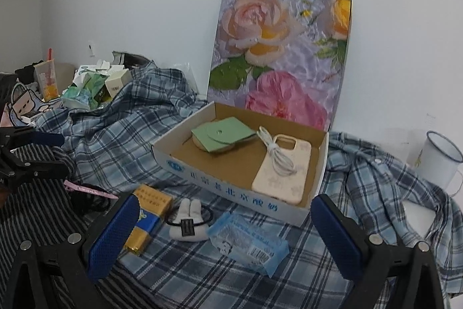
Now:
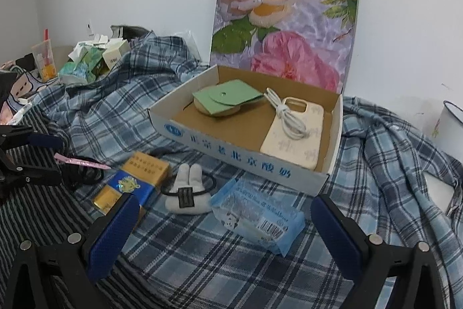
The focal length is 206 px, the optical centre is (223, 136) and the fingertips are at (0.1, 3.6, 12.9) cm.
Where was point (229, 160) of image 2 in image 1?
[224, 194]
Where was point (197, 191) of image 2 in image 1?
[197, 222]
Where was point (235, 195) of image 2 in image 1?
[230, 227]
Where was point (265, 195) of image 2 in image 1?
[255, 227]
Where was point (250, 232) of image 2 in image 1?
[242, 257]
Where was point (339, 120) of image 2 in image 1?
[324, 158]
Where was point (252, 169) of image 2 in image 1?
[244, 202]
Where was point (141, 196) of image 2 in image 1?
[147, 225]
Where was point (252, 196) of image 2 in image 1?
[244, 228]
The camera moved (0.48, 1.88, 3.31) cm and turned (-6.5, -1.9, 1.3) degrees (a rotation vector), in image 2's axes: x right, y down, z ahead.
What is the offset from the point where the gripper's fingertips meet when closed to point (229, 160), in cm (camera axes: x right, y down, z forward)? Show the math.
Match in image 1: (224, 194)
Lens distortion: small
With the camera's turn undone = (224, 194) rotated by (6.5, 1.9, -1.3) degrees = (232, 169)
Disparity in y = 169 − 160 = 9 px, too small to triangulate
Depth by eye ≈ 23.5 cm
Right of the camera = (x − centre x) × depth / focal length = (229 − 223) × 23.5 / 206 = 0.7 cm
Down from the camera = (y − centre y) × depth / focal length = (160 − 136) × 23.5 / 206 = 2.7 cm
From the fingertips = (right, down, depth) − fingertips = (0.7, 2.7, 23.5) − (0.1, 3.6, 12.9) = (0.6, -0.9, 10.6) cm
Between the fingers? no
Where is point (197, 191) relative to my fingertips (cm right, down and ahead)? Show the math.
Match in image 1: (197, 222)
Lens distortion: small
With the camera's turn undone = (197, 222) rotated by (6.5, 1.9, -1.3) degrees = (206, 196)
Disparity in x = 206 − 197 = 9 px, too small to triangulate
Depth by eye ≈ 18.7 cm
Right of the camera ≈ -2.5 cm
Down from the camera ≈ 5.1 cm
From the fingertips = (right, down, depth) − fingertips = (-2.5, 5.1, 18.7) − (0.1, 3.6, 12.9) = (-2.6, 1.5, 5.8) cm
Between the fingers? no
